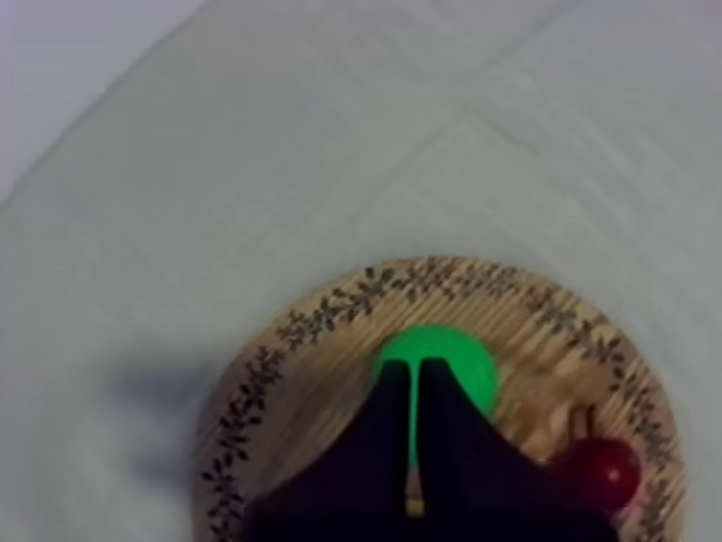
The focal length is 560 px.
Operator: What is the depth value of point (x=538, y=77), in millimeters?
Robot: 405 mm
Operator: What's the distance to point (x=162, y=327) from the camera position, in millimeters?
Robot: 366 mm
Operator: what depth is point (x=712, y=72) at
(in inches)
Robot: 15.9 in
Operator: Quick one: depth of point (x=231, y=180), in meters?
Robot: 0.389 m
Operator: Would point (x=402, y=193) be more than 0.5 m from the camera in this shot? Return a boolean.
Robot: False
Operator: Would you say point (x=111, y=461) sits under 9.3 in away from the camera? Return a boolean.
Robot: False
